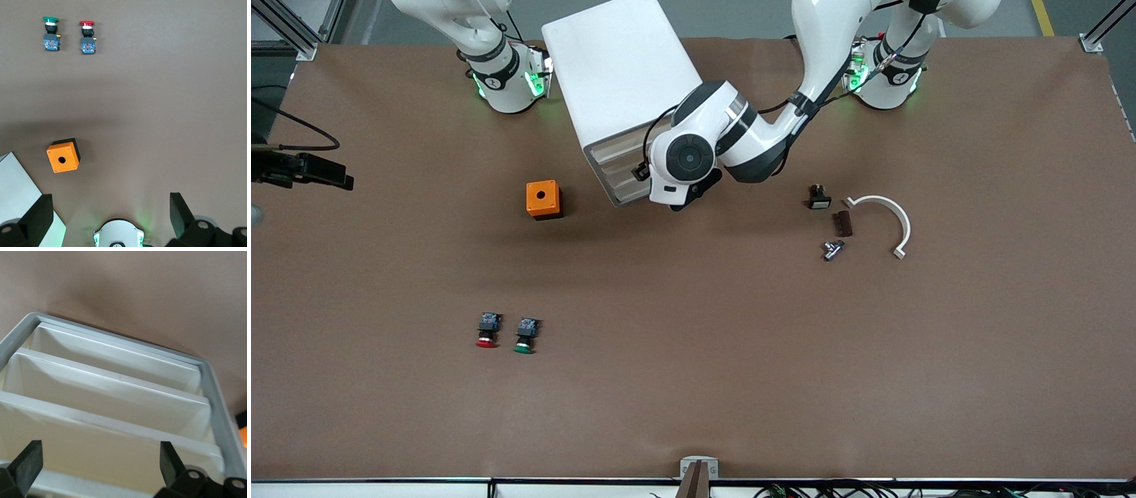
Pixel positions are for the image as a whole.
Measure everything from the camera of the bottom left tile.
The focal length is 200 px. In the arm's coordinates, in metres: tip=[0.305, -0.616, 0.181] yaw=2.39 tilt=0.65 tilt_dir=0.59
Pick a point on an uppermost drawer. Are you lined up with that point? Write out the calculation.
Uppermost drawer: at (101, 452)
Spot straight below the gripper: (126, 341)
Offset right in the image: about -0.008 m
Offset up in the image: about -0.049 m
Image right, in the arm's axes = (cos(yaw), sin(yaw)) = (cos(2.39), sin(2.39)) = (-0.731, 0.683)
Image up, in the arm's axes = (-sin(yaw), cos(yaw)) = (-0.683, -0.731)
Move = offset right * image right + offset up * image up = -0.008 * (-0.731, 0.683) + (-0.049) * (-0.683, -0.731) = (0.039, 0.030) m
New position = tip + move = (0.305, -0.616) + (0.039, 0.030) = (0.344, -0.586) m
Distance to move = sqrt(0.039^2 + 0.030^2) = 0.049 m
Lined up (within 0.02 m)? 0.049 >= 0.02, so no
